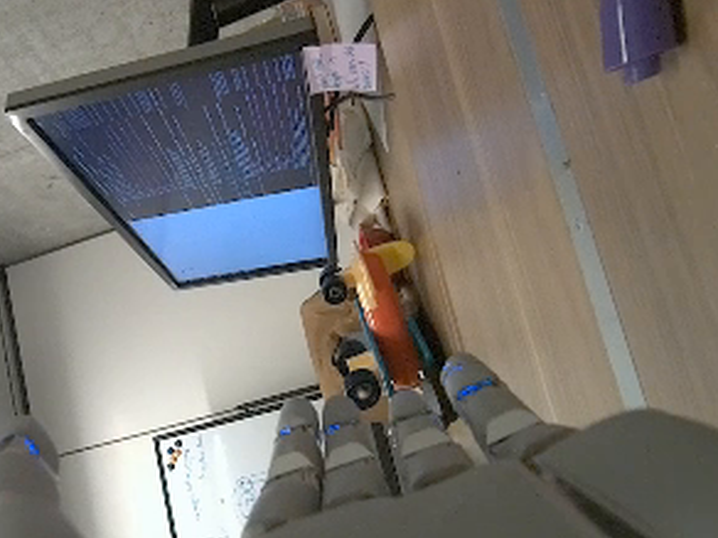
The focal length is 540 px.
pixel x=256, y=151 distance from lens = 0.78 meters
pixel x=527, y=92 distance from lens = 0.31 meters
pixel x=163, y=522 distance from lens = 2.04 meters
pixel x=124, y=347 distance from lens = 2.22 meters
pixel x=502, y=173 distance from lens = 0.36 meters
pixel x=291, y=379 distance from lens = 2.23 meters
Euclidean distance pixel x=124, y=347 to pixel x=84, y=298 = 0.29 meters
